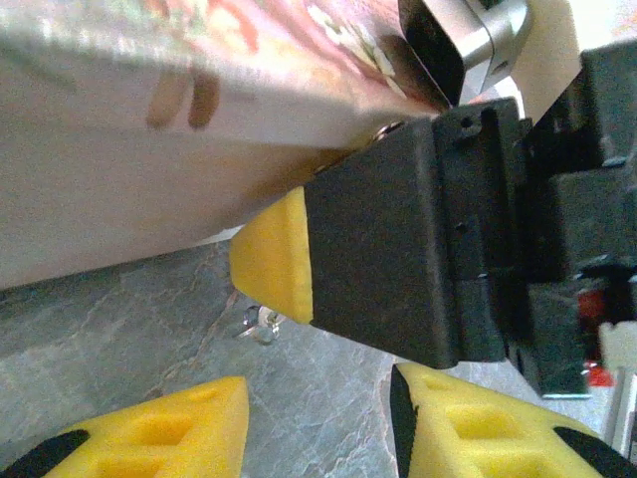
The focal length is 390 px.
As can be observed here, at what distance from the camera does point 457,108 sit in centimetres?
9.5

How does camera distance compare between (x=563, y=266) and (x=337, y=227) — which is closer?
(x=563, y=266)

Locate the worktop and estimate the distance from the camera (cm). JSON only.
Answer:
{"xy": [119, 324], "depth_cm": 13.2}

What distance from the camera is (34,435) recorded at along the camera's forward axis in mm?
107

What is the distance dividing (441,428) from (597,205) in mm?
46

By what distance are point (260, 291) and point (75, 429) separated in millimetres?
54

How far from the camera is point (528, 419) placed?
0.064 m

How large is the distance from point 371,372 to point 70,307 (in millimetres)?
141

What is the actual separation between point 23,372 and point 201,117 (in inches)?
3.81

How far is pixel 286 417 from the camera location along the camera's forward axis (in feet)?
0.523

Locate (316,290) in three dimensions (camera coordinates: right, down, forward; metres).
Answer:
(0.001, 0.013, 0.099)

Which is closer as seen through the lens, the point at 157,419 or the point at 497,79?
the point at 157,419

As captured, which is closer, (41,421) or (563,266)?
(563,266)

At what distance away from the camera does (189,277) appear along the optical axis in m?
0.156

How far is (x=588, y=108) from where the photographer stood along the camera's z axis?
7.0cm

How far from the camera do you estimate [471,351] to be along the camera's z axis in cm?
9.2

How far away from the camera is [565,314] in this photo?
0.071 m

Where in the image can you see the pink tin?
[109,169]

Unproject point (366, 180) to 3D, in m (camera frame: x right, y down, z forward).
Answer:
(0.013, -0.014, 0.096)
